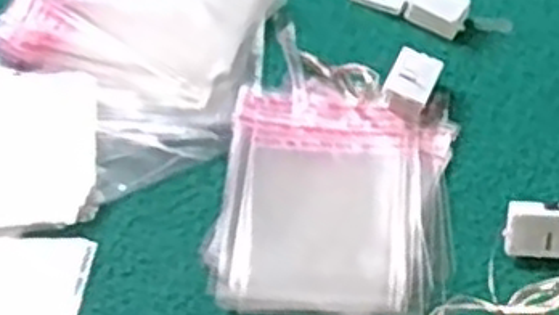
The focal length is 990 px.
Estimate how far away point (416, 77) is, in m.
0.418
